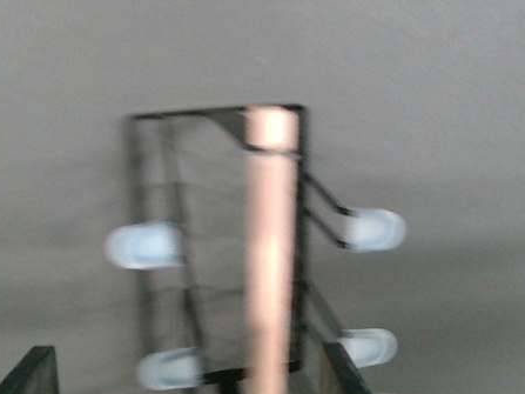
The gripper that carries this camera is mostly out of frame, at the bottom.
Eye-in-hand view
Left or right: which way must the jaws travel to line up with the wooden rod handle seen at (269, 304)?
Right
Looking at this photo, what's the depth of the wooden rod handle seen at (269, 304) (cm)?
Roughly 20.7 centimeters
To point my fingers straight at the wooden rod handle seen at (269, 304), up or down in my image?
Up
